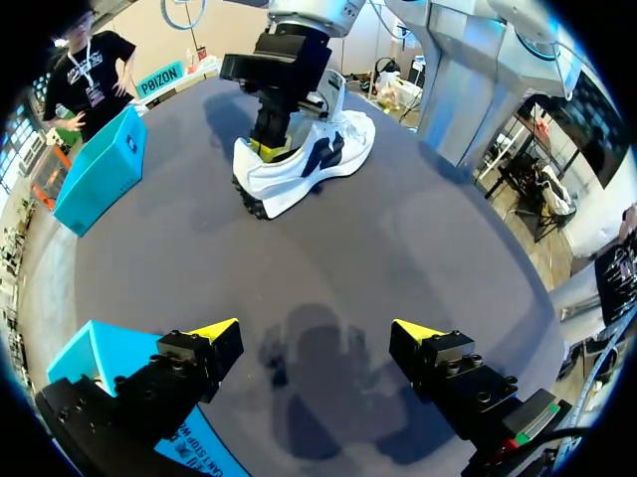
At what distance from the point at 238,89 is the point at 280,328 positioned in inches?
30.70

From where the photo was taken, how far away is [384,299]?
26.4 cm

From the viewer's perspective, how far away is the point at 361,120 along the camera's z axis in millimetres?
321

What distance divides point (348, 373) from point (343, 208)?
0.240 metres

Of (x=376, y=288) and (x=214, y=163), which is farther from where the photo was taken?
(x=214, y=163)

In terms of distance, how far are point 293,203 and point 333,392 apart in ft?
0.901

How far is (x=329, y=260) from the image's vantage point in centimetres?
29.0

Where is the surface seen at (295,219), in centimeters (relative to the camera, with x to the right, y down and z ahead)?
(-3.3, -3.7, 32.0)

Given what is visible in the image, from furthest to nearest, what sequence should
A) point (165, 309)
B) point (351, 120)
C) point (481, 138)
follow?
point (481, 138) → point (351, 120) → point (165, 309)

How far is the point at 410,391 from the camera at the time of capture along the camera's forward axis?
8.12 inches

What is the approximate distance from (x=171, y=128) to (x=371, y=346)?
0.780 meters

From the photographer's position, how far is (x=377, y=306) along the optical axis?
0.260 metres

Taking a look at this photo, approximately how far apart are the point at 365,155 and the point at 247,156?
21.1cm

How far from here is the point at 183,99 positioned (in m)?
0.603

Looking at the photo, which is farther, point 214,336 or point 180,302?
point 180,302

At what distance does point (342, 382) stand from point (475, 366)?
212 millimetres

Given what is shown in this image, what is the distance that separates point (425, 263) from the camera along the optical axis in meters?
0.285

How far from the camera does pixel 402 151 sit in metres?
0.391

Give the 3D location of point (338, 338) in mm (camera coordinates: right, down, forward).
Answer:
(28, 119, 244)

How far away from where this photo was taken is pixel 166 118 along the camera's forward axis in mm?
532

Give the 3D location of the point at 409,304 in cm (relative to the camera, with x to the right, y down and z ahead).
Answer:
(12.7, 8.4, 26.0)

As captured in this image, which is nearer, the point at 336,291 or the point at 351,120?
the point at 336,291

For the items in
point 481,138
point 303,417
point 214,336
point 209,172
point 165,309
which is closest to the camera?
point 214,336
